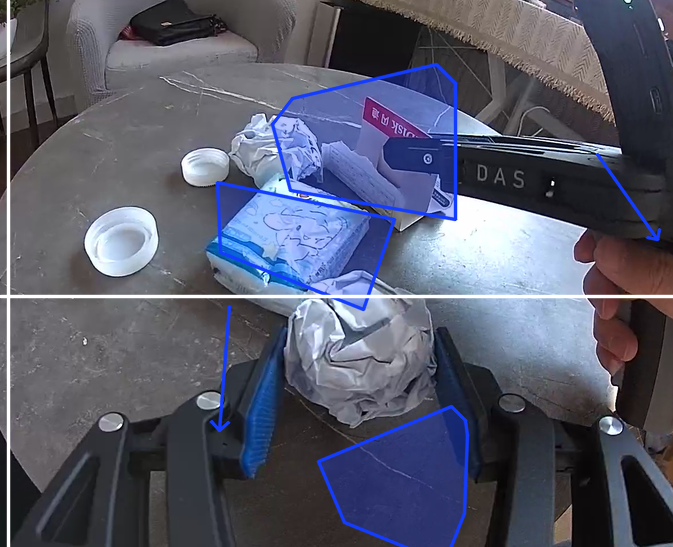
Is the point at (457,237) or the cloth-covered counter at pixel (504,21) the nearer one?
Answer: the point at (457,237)
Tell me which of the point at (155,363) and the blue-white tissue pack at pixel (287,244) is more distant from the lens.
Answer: the blue-white tissue pack at pixel (287,244)
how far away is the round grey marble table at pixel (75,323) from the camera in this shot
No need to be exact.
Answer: roughly 13 cm
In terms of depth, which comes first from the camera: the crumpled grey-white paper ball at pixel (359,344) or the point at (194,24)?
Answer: the crumpled grey-white paper ball at pixel (359,344)
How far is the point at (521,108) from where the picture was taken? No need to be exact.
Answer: roughly 97 cm
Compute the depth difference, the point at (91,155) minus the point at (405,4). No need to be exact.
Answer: roughly -73 cm
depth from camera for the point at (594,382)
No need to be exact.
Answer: roughly 15 cm
